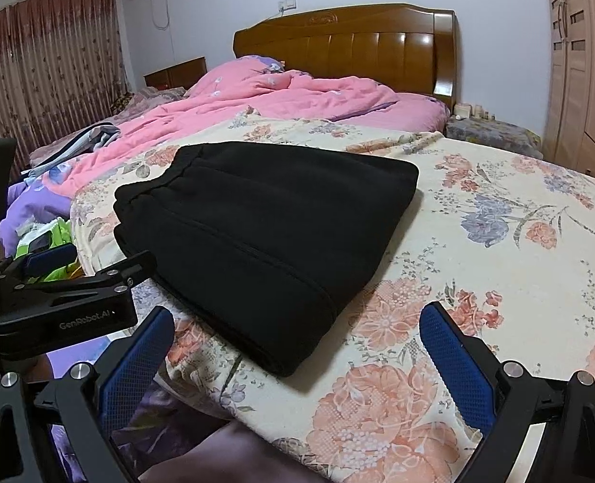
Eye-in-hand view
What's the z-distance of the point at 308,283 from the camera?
21.5 centimetres
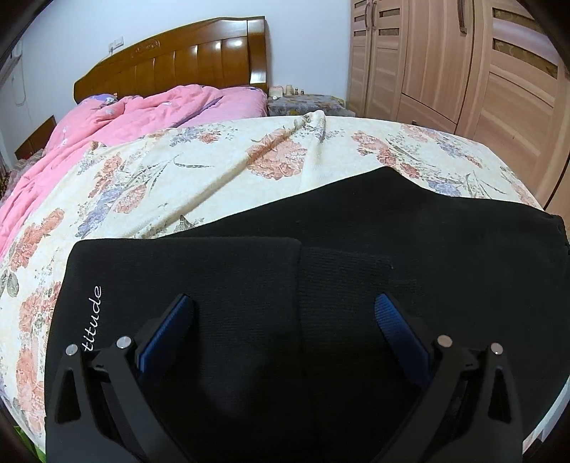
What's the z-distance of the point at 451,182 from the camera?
23.5 centimetres
